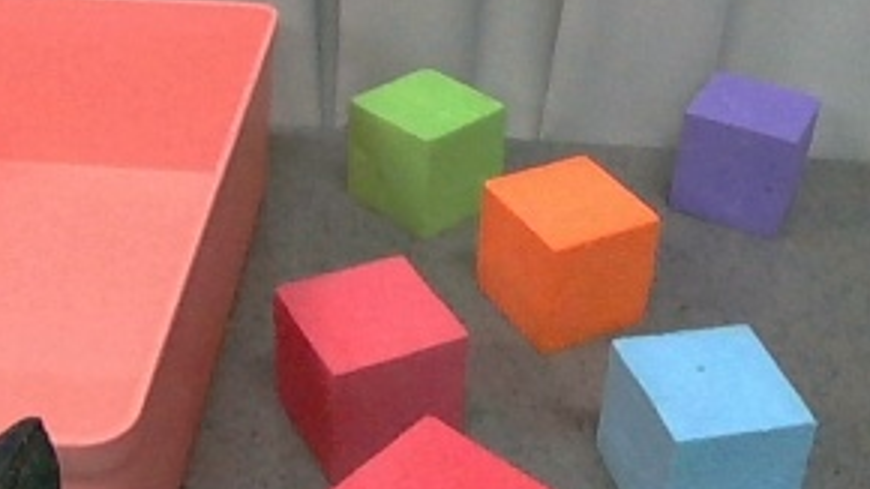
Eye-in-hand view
Q: To drag the blue block located at (703,436) away from the centre of the photo, which way should it be pulled, right or left?
A: right
B: left
A: A: right
Q: Is a right pan the correct fix for the purple cube located at (745,130) being off-centre?
A: yes
B: no
A: A: yes
Q: Suppose a depth-based mist overlay is applied to the picture. Which of the blue block located at (703,436) or the purple cube located at (745,130) would be hidden more by the mist?
A: the blue block
B: the purple cube
A: B: the purple cube
